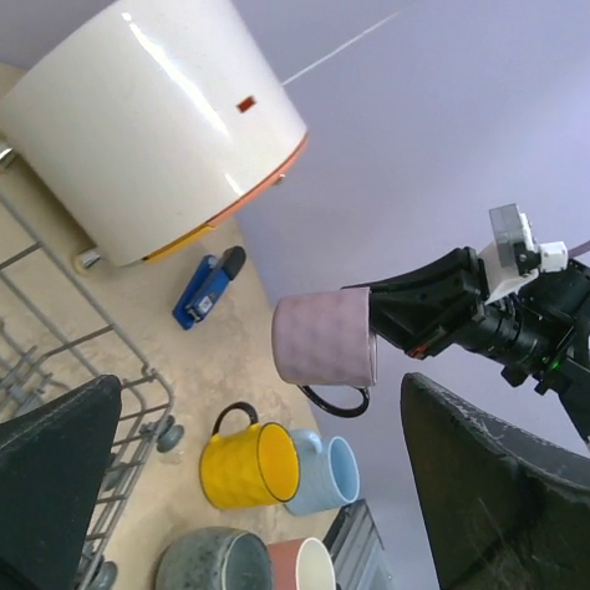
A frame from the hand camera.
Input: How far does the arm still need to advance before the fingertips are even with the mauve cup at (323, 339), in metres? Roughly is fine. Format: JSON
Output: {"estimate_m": 0.18}
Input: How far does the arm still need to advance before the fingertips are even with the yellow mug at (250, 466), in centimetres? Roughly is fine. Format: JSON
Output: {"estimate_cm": 14}
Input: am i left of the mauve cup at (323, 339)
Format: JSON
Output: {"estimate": true}
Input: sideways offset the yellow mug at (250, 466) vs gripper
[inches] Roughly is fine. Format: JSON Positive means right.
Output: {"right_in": -1}
